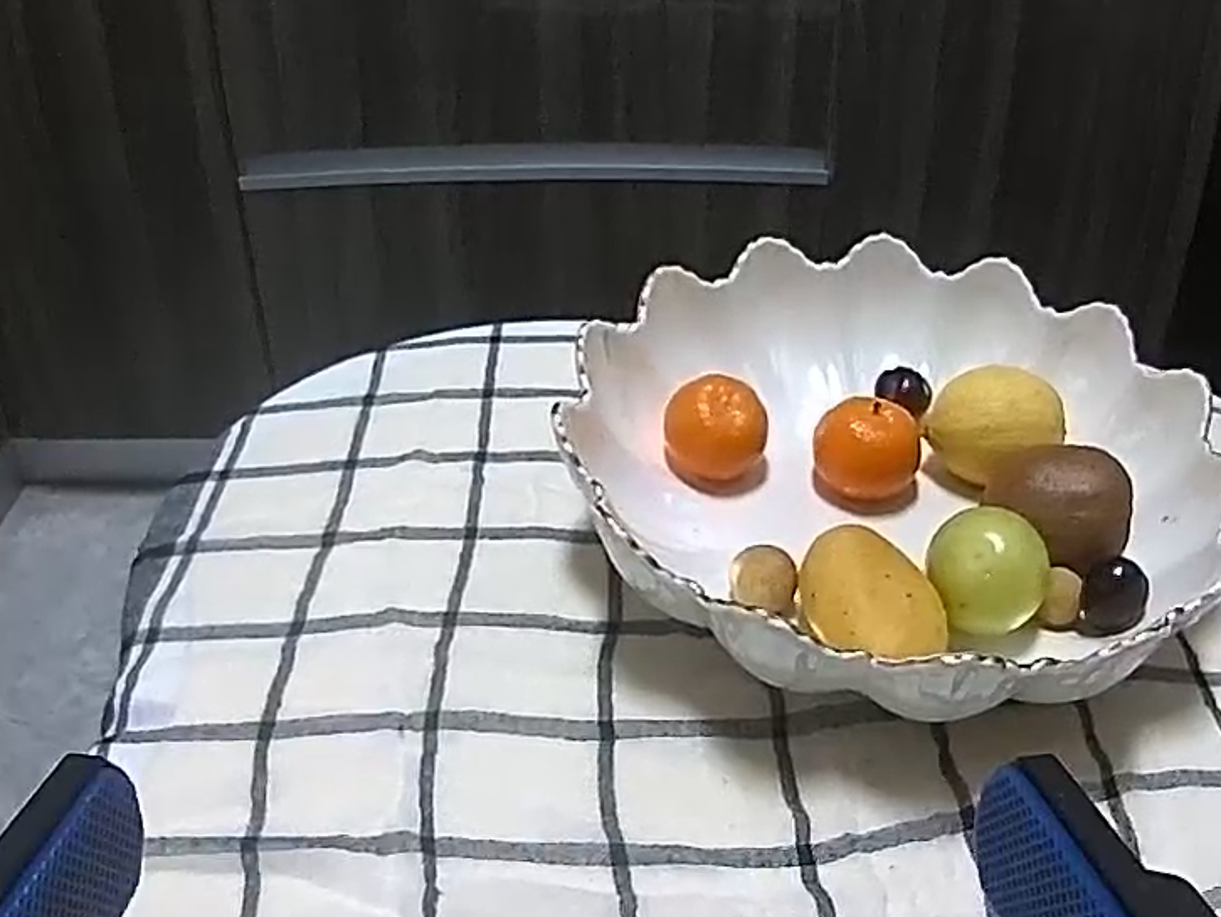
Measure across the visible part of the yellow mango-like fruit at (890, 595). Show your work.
Actual size: about 5.2 cm
Edge pixels: (799, 578), (943, 606)
Size in pixels = sqrt((943 - 799)^2 + (606 - 578)^2) = 147 px
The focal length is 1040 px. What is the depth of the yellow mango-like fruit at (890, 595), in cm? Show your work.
Distance from the camera = focal length * actual size / size in pixels = 1040 * 5.2 / 147 = 36.8 cm
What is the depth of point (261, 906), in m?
0.296
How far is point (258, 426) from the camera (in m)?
0.512
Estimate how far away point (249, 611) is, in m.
0.405
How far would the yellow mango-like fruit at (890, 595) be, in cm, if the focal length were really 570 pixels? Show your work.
Distance from the camera = focal length * actual size / size in pixels = 570 * 5.2 / 147 = 20.2 cm
